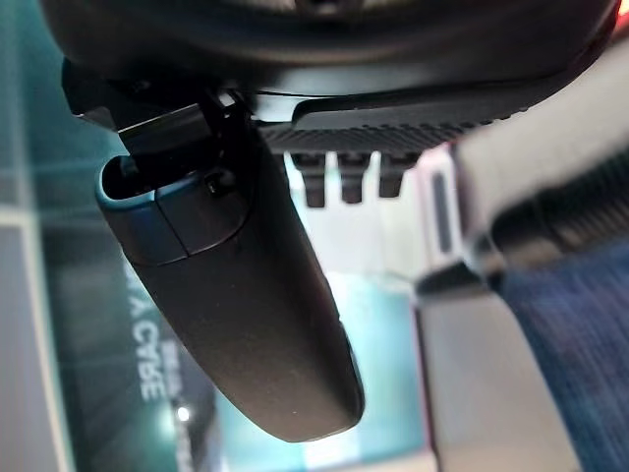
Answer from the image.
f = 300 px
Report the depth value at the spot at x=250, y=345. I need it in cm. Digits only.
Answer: 7.5
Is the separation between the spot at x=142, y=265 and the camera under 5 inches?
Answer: yes
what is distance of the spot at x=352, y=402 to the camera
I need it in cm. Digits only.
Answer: 9.3
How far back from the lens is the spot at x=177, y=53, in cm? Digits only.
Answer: 4.8
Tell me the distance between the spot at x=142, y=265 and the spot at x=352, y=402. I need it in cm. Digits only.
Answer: 7.2
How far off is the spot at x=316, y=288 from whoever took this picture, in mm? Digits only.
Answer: 78
